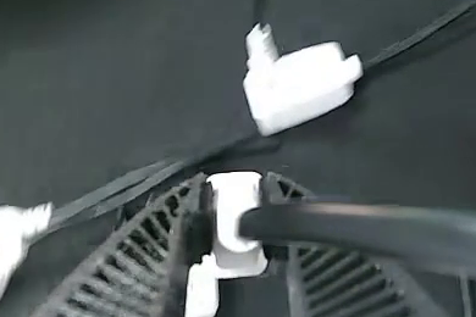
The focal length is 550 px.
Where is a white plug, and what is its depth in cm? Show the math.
Pixel: (294, 88)
Opposite edges: (244, 79), (353, 85)
Span in pixels = √((353 − 244)² + (85 − 79)²) = 109 px
True span ≈ 5.6 cm
Distance from the camera = focal length × true span ÷ span in pixels = 550 × 5.6 ÷ 109 = 28.3 cm
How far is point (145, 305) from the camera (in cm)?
9.2
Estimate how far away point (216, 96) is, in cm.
31.5
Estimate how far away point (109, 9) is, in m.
0.39
